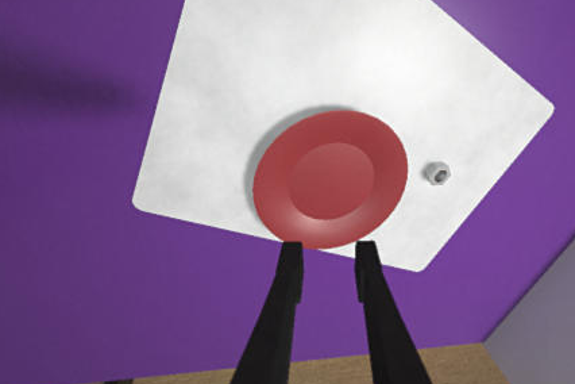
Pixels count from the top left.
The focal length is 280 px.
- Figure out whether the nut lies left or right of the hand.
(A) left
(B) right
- B
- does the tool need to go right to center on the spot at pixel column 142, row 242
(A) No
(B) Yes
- A
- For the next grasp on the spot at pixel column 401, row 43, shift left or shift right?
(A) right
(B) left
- A
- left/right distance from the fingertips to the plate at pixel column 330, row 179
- 0.3 centimetres to the right
